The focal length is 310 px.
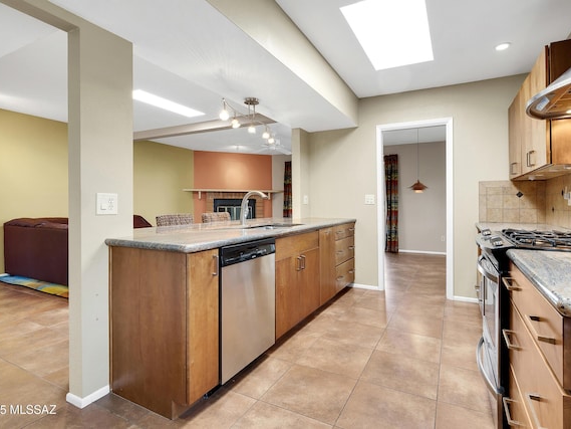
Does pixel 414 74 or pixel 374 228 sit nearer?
pixel 414 74

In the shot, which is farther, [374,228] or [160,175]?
[160,175]

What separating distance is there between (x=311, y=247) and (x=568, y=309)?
7.41ft

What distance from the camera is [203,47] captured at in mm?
1970

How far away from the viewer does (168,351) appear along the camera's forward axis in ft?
5.21

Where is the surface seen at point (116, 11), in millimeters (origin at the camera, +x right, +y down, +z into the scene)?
(-840, -1012, 1579)

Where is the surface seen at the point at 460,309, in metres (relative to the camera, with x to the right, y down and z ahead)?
(1.74, 0.95, 3.09)

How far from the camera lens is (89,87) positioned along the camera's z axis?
1.64 meters

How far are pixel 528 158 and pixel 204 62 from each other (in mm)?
2503

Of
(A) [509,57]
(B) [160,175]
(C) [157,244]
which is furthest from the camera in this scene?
(B) [160,175]

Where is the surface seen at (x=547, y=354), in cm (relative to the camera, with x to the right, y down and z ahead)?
(68, 36, 80)

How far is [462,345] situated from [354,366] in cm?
91

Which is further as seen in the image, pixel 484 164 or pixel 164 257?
pixel 484 164

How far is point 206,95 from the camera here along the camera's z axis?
3.82m

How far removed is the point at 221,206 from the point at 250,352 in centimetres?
605

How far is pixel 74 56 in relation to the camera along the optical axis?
64.0 inches

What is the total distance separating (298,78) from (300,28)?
0.36 m

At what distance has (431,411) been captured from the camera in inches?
62.6

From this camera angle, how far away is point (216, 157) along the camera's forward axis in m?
7.54

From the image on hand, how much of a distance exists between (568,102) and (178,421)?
2525mm

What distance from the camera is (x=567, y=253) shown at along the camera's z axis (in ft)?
4.01

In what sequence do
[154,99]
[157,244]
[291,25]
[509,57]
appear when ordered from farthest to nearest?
[154,99] → [509,57] → [291,25] → [157,244]

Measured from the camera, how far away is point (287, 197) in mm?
7965
